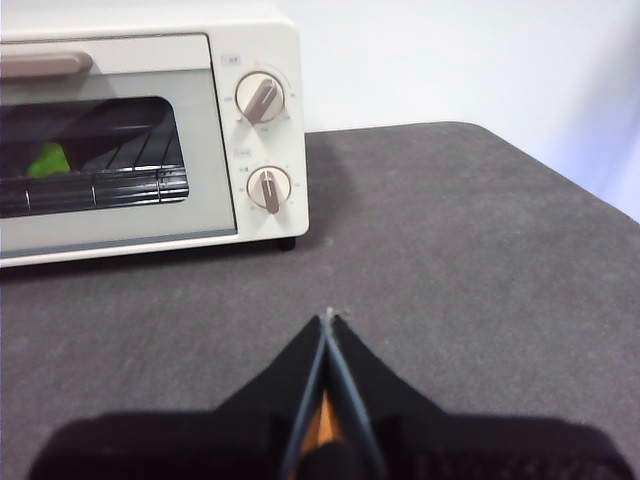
1. What depth would a depth sensor at the camera report for the surface at (212,127)? (Unit: inches) Number only.
13.9
2. What depth would a depth sensor at the camera report for the surface at (51,202)? (Unit: inches) Number only.
14.4
3. What depth would a depth sensor at the camera report for the surface at (512,140)? (Unit: inches) Number only.
32.8
4. What depth would a depth sensor at the camera report for the surface at (313,55)? (Unit: inches) Number only.
27.8
5. What depth would a depth sensor at the camera report for the surface at (259,84)? (Unit: inches) Number only.
13.3
